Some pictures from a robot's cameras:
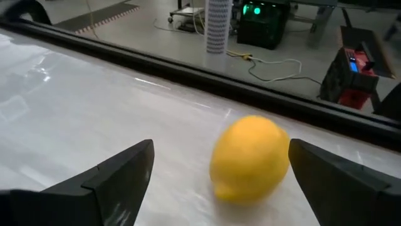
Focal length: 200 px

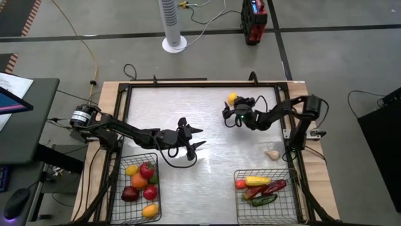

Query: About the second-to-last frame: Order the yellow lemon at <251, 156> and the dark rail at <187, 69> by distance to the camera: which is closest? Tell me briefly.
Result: The nearer one is the yellow lemon.
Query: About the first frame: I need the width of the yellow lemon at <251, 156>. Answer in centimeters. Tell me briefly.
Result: My estimate is 5.3 centimeters.
